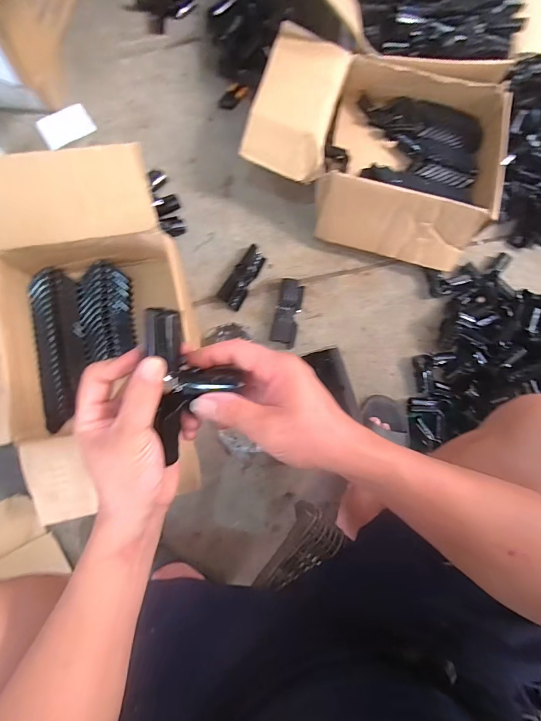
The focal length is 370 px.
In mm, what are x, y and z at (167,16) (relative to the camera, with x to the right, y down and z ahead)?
(-233, -781, 829)

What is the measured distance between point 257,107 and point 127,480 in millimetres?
684

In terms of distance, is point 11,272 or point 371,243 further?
point 371,243

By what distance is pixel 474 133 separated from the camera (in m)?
0.786

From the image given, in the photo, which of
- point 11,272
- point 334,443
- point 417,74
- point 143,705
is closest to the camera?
point 334,443

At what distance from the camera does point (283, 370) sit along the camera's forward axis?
28.9 cm

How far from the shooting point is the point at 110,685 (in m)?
0.291

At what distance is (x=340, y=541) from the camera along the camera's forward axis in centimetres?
53.9

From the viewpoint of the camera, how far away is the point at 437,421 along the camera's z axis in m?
0.744

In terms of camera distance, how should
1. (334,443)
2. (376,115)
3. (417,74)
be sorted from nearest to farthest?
(334,443), (417,74), (376,115)

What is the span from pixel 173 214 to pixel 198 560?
2.256 feet

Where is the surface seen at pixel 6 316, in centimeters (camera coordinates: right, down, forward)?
(-43.9, -7.3, 60.8)

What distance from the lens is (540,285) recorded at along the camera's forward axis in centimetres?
86.4

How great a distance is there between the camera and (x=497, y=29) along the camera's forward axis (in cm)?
72.9

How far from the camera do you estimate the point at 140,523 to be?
29.0 centimetres

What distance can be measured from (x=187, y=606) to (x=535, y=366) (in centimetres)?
71.2

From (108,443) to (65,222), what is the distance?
48.9 centimetres

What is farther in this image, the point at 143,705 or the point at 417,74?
the point at 417,74

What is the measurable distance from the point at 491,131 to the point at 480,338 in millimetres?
431

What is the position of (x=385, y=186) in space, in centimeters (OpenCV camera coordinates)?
(21.3, -32.2, 67.7)

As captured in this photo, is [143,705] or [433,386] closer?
[143,705]

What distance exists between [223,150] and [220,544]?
32.39 inches

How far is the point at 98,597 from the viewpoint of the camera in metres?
0.281
